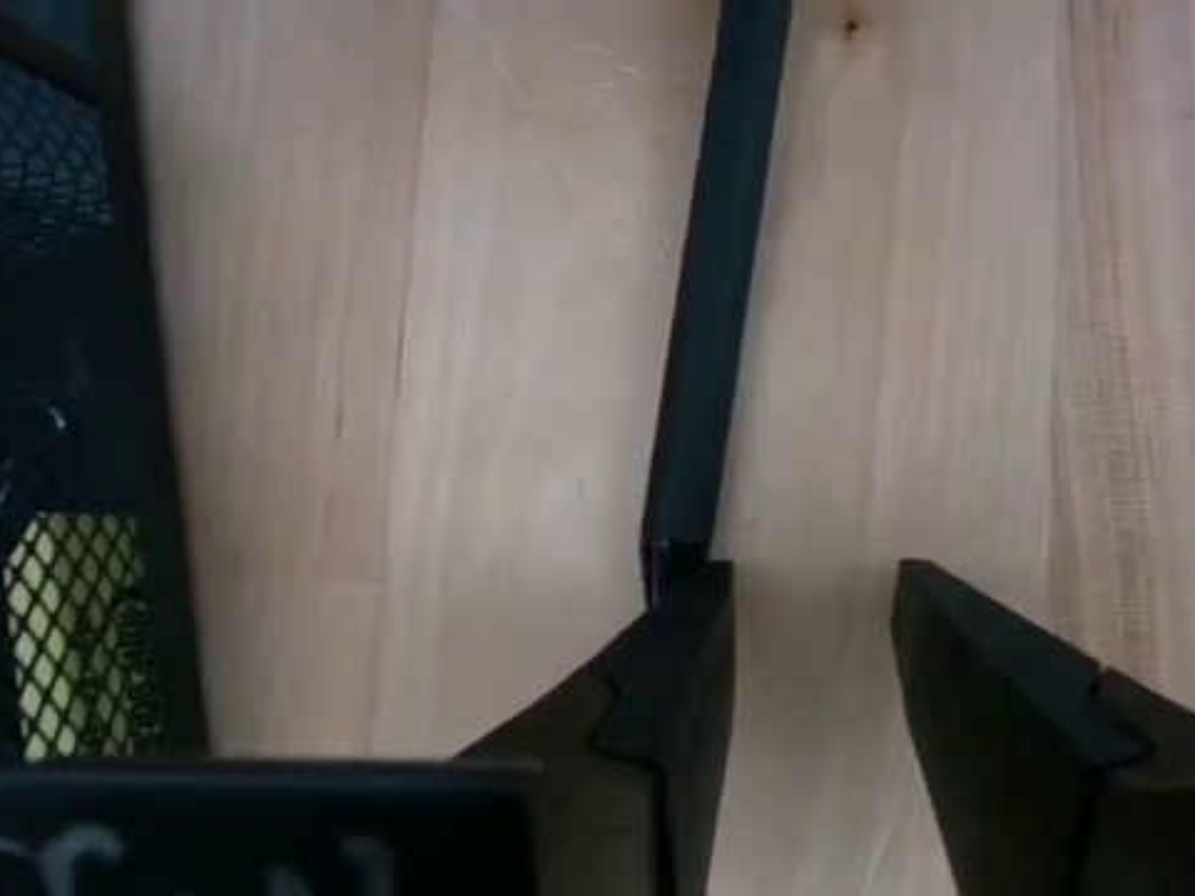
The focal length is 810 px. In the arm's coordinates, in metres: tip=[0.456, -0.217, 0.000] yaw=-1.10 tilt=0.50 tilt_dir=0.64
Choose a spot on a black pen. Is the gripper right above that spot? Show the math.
Black pen: pixel (718, 275)
Spot straight below the gripper: (793, 597)
Gap right in the picture ≈ -0.009 m
Gap up in the picture ≈ 0.042 m
Picture right, in the arm's axes = (cos(yaw), sin(yaw)) = (cos(-1.10), sin(-1.10)) = (0.454, -0.891)
Picture up, in the arm's axes = (-sin(yaw), cos(yaw)) = (0.891, 0.454)
Move = gap right × picture right + gap up × picture up = -0.009 × (0.454, -0.891) + 0.042 × (0.891, 0.454) = (0.033, 0.027) m
Target = tip + move = (0.456, -0.217) + (0.033, 0.027) = (0.489, -0.190) m
Distance to move = √(0.033² + 0.027²) = 0.043 m
Lined up (within 0.02 m)? 0.043 ≥ 0.02, so no
